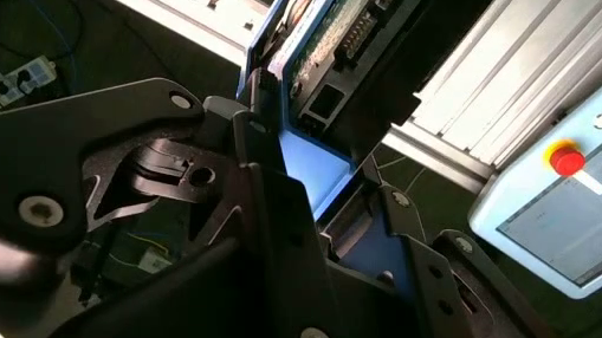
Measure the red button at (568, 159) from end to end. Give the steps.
Real span ≈ 2.8 cm
Edge pixels: (556, 172), (577, 151)
Span in pixels = √((577 − 556)² + (172 − 151)²) = 30 px
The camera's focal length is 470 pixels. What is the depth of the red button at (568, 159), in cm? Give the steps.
Depth = focal length × real span / span in pixels = 470 × 2.8 / 30 = 43.9 cm
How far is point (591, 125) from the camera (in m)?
0.463
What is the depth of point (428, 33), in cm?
11.9
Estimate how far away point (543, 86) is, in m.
0.482
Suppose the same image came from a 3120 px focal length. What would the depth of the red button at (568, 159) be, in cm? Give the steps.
Depth = focal length × real span / span in pixels = 3120 × 2.8 / 30 = 291.2 cm
